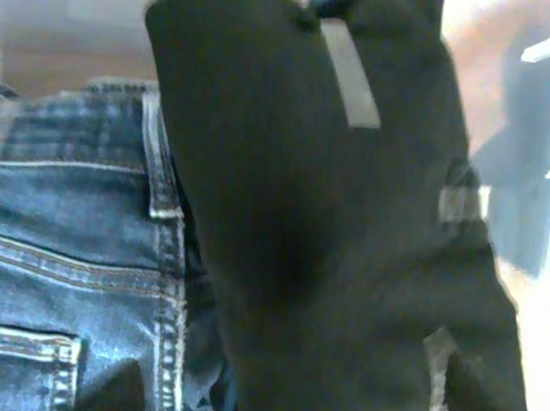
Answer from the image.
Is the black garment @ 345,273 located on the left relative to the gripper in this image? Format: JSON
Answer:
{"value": false}
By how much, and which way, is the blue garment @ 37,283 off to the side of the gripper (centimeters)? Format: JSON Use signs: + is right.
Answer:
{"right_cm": -10.3}
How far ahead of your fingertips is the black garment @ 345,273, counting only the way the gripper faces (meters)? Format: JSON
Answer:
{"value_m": 0.058}
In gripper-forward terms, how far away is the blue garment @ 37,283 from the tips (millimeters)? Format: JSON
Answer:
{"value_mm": 78}
